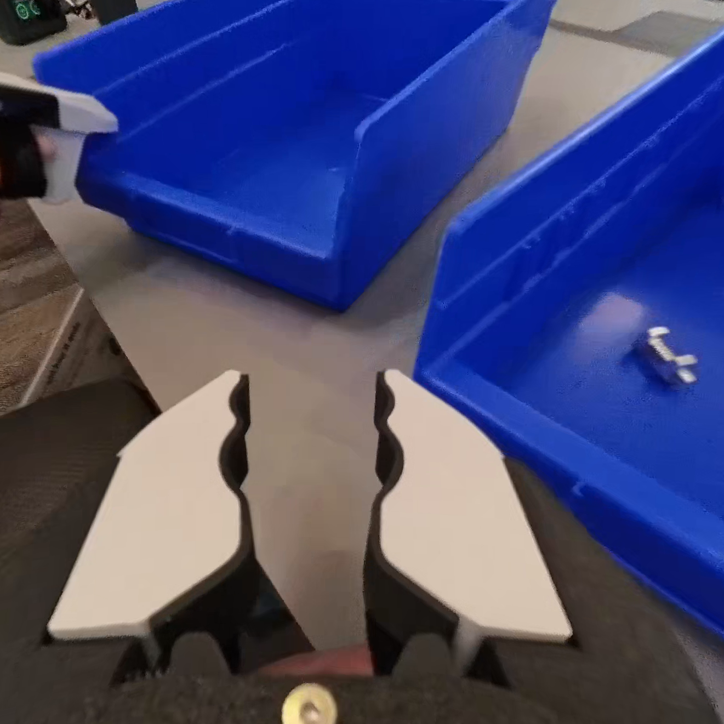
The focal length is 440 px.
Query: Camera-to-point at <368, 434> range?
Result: 206 mm
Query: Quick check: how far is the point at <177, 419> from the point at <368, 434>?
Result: 119 mm
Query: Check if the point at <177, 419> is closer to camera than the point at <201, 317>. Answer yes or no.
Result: Yes
